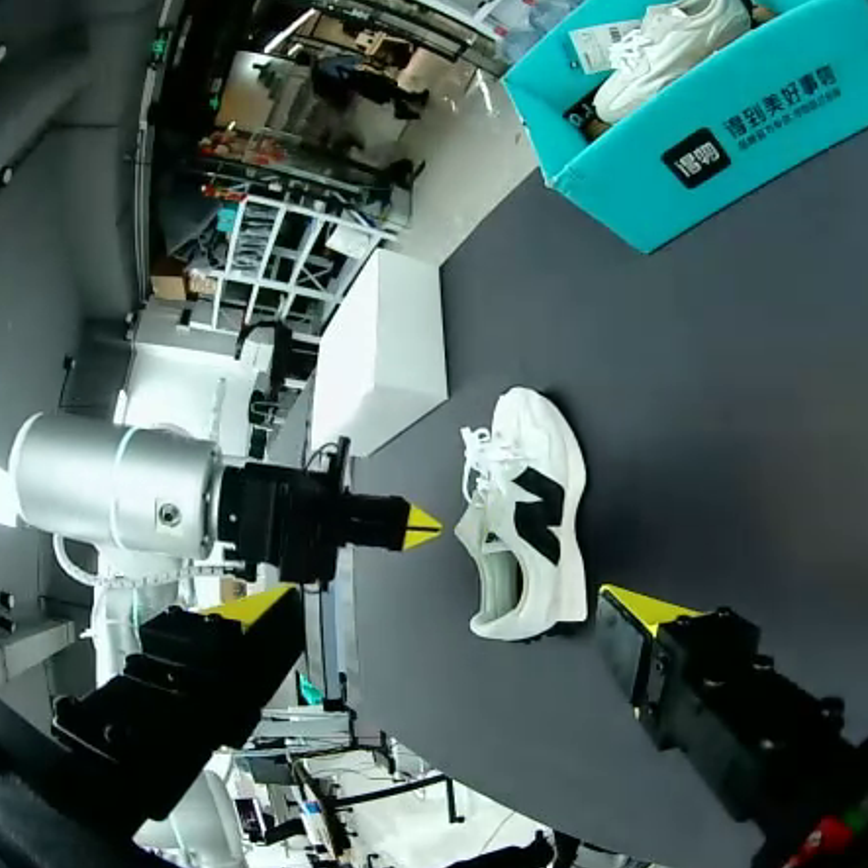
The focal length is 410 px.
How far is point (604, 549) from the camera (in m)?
0.404
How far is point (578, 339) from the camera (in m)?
0.470
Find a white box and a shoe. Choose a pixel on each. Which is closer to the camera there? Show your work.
White box: at (379, 361), depth ≈ 64.8 cm
Shoe: at (524, 465), depth ≈ 44.0 cm
Comparison: 44.0 < 64.8
Closer: shoe
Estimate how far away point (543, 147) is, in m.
0.333
